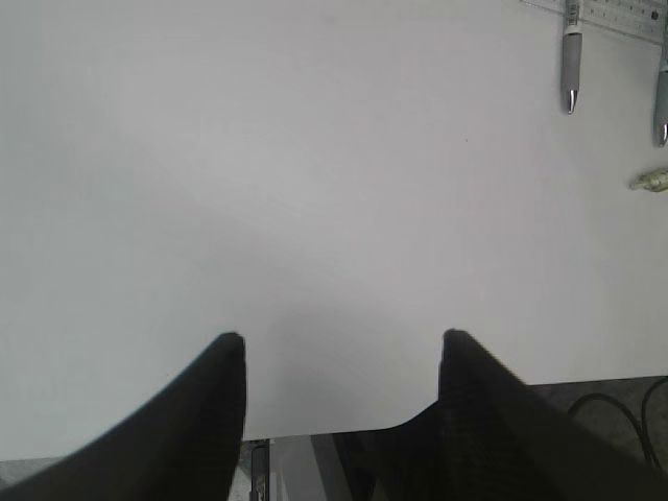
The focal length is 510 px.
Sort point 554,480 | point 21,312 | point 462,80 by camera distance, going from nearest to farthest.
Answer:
point 554,480 → point 21,312 → point 462,80

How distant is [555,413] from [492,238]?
0.30 metres

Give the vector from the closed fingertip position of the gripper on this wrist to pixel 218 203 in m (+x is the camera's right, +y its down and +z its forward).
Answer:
(-0.080, -0.052, 0.222)

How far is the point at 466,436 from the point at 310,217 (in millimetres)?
260

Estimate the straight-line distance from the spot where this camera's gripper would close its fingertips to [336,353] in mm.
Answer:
249

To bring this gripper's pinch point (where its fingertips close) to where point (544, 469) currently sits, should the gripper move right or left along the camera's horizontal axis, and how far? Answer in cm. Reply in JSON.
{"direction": "right", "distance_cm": 2.5}

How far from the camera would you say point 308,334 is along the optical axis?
360 millimetres

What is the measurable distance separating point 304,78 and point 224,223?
0.11m

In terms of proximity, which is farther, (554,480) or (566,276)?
(566,276)

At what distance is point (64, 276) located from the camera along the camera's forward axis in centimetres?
33.0

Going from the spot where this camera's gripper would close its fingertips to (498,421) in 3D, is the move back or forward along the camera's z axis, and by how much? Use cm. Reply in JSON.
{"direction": "back", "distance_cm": 3.6}

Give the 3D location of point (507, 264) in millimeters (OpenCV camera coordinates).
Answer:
(128, 23, 380)

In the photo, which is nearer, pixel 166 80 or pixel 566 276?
pixel 166 80

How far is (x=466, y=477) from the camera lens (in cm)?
10.2

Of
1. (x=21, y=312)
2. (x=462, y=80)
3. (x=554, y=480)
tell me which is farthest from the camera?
(x=462, y=80)

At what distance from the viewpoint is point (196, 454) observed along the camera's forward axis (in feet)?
0.27

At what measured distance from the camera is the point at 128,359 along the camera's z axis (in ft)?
1.12

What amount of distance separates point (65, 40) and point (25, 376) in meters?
0.21

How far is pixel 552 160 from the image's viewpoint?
0.38m

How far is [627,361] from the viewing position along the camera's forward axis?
0.40 metres

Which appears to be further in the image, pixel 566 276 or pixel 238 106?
pixel 566 276

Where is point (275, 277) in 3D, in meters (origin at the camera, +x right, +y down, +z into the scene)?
(-0.041, 0.030, 0.352)

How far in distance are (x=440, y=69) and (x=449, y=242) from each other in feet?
0.40

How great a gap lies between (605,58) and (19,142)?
0.40 meters

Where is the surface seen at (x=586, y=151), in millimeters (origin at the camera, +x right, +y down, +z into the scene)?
(186, -60, 383)

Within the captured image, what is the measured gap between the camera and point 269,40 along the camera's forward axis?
0.34m

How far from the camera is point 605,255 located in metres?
0.39
